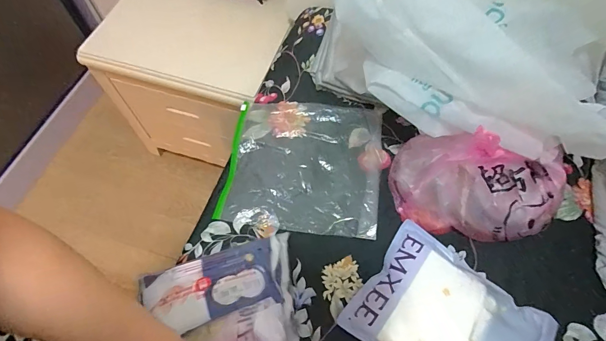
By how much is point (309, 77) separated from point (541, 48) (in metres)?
0.41

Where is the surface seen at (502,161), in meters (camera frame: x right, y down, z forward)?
(0.313, -0.014, 0.542)

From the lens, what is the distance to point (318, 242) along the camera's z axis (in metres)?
0.59

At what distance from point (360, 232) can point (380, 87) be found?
0.804 feet

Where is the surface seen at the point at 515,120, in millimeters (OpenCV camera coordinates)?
(282, -67, 461)

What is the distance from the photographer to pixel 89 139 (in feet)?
4.13

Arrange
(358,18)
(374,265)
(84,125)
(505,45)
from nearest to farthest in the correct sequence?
1. (505,45)
2. (358,18)
3. (374,265)
4. (84,125)

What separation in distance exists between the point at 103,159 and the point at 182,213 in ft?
1.19

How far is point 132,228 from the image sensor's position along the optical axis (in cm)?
120.2

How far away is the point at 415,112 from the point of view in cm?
50.5

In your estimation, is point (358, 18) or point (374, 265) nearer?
point (358, 18)

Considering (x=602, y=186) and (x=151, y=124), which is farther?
(x=151, y=124)

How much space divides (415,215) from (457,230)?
0.07m

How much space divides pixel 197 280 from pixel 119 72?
0.63 meters

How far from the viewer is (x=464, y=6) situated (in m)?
0.40

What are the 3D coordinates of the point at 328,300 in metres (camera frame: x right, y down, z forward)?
(0.041, 0.206, 0.549)

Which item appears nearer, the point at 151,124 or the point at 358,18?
the point at 358,18

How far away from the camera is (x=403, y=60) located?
1.582 feet

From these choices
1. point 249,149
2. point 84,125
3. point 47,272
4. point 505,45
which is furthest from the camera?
point 84,125

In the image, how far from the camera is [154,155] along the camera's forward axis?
1280mm

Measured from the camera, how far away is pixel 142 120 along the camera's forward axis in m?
1.08

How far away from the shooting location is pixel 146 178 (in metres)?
1.27

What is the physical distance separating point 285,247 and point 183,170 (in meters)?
0.85
